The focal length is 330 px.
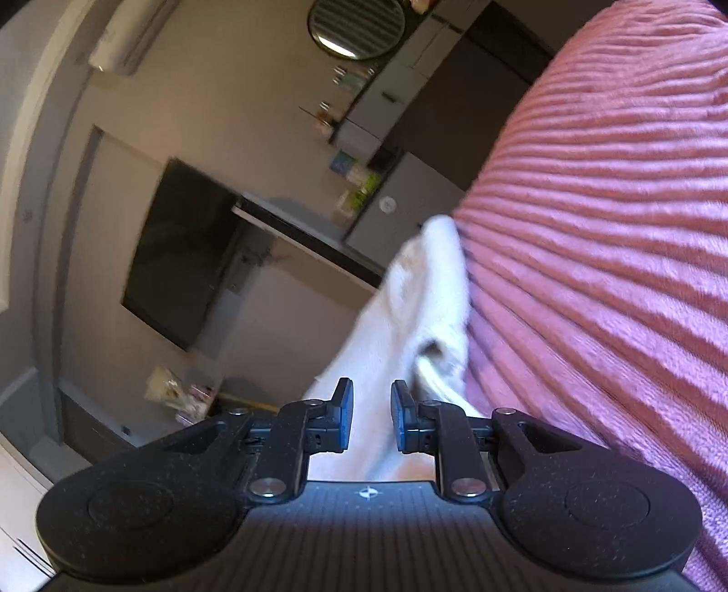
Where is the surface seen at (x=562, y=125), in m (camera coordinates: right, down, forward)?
(0.115, -0.110, 0.158)

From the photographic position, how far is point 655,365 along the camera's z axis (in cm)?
6.7

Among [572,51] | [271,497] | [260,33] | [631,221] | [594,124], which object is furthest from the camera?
[260,33]

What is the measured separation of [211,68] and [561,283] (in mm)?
1772

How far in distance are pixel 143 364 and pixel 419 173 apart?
198.2 cm

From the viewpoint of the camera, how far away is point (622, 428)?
0.07m

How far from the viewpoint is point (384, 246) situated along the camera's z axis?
1180 mm

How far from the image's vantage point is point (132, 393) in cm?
191.3

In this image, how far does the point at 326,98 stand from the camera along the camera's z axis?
125.5 cm

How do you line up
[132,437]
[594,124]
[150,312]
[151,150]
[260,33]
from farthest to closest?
1. [132,437]
2. [150,312]
3. [151,150]
4. [260,33]
5. [594,124]

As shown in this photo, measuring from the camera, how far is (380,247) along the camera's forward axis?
3.878 ft

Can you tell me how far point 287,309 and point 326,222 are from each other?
535 millimetres

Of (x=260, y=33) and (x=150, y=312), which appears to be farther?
(x=150, y=312)

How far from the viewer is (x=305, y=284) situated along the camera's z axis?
1.72 meters

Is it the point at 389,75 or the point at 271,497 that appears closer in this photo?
the point at 271,497

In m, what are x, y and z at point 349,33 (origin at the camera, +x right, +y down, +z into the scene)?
(-0.092, -1.176, 1.101)

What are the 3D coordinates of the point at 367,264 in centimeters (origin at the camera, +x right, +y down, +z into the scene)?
(-1.4, -18.4, 141.2)

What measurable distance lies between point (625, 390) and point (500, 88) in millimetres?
1635

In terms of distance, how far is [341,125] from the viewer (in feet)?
3.39

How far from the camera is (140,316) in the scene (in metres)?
1.68

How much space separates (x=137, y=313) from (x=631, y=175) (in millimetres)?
2175

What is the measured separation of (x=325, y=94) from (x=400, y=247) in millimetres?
771

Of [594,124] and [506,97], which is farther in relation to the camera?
[506,97]
